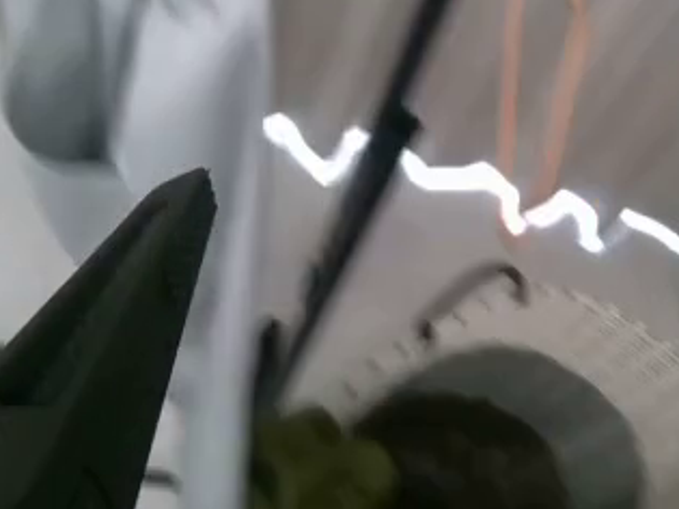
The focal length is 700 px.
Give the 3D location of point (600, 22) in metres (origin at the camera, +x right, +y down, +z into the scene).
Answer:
(0.419, -0.373, 1.060)

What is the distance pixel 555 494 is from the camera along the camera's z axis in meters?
1.006

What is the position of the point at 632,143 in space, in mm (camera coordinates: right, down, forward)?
(553, -209, 1251)

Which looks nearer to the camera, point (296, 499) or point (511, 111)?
point (296, 499)

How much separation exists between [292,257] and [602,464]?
611 mm

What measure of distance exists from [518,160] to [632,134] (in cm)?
23.5

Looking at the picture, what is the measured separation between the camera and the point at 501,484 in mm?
1084

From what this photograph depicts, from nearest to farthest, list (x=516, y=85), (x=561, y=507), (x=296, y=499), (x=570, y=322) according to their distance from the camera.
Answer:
(x=296, y=499) < (x=570, y=322) < (x=561, y=507) < (x=516, y=85)

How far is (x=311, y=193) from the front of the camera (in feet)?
4.370

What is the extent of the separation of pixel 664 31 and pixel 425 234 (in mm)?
570

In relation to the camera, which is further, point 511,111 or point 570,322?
point 511,111

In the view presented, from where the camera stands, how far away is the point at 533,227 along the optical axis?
1427mm

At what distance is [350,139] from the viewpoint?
4.485 ft

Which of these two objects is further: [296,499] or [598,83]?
[598,83]

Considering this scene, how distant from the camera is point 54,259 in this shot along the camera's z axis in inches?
45.80

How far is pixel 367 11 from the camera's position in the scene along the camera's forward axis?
1.122 meters

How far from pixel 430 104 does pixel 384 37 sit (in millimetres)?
180

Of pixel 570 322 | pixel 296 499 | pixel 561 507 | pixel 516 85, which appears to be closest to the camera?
pixel 296 499

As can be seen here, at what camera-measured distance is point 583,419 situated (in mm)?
942

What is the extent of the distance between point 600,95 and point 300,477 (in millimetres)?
886

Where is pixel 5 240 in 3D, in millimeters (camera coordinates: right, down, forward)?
(-517, -24, 1151)

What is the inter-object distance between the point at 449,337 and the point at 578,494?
1.347 ft

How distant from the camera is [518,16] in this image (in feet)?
3.573
